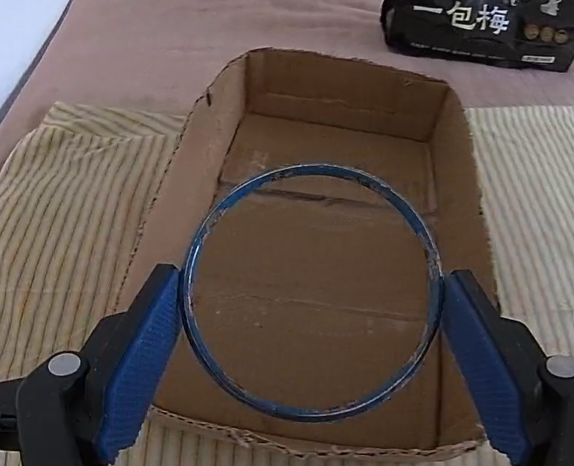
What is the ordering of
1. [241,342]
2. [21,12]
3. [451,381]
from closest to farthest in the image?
1. [451,381]
2. [241,342]
3. [21,12]

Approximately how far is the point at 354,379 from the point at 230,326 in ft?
0.245

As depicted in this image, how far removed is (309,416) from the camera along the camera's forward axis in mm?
108

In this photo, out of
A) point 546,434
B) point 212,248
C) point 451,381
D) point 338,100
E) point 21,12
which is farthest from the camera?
point 21,12

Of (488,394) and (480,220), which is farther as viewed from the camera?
(480,220)

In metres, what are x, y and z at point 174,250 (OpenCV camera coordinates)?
(-0.063, 0.011, 0.252)

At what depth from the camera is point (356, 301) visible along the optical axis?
26.8cm

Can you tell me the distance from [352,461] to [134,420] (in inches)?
6.81

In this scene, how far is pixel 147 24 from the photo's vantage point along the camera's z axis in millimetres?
457

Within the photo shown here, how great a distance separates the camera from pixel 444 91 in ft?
1.012

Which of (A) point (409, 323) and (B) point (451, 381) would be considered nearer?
(B) point (451, 381)

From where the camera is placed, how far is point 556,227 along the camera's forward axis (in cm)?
30.7

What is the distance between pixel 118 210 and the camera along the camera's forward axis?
0.982ft

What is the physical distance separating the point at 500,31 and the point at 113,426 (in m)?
0.490

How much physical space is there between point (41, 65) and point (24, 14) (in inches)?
2.44

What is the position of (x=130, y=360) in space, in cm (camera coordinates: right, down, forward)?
(-3.0, 2.5, 8.2)

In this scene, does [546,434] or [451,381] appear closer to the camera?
[546,434]

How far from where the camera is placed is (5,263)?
0.883ft

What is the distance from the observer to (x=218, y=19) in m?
0.472

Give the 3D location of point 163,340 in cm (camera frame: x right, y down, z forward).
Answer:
(-2.9, 2.6, 10.3)

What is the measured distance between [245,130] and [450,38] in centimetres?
24.8

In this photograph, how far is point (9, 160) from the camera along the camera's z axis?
32.0cm

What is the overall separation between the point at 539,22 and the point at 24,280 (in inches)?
21.00
